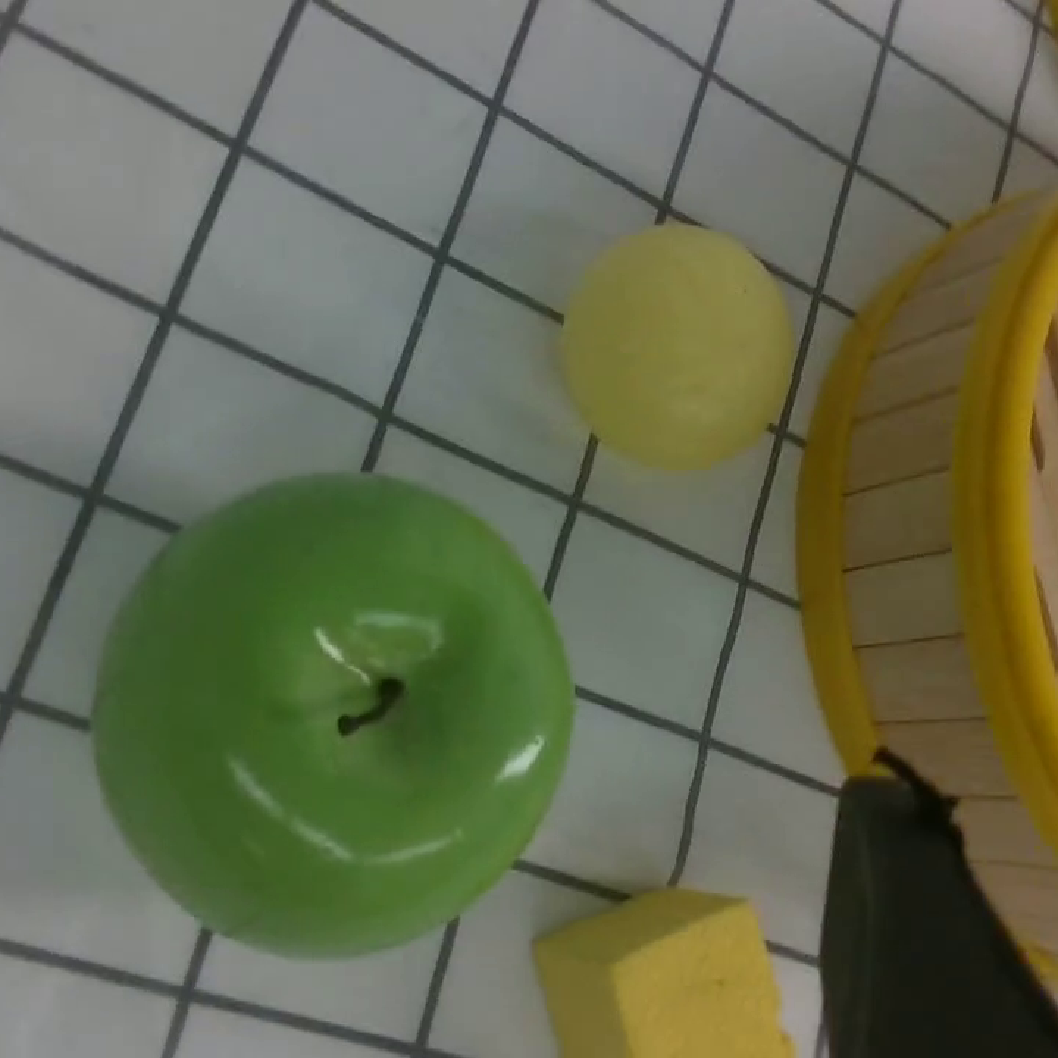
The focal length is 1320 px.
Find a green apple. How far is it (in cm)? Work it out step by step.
Pixel: (337, 707)
Edges: (123, 831), (542, 598)
Span in pixels = √((542 - 123)² + (831 - 598)²) = 479 px
Real span ≈ 7.6 cm
Distance = focal length · real span / span in pixels = 1320 · 7.6 / 479 = 20.9 cm
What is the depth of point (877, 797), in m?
0.11
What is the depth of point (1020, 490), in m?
0.27
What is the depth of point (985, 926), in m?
0.09
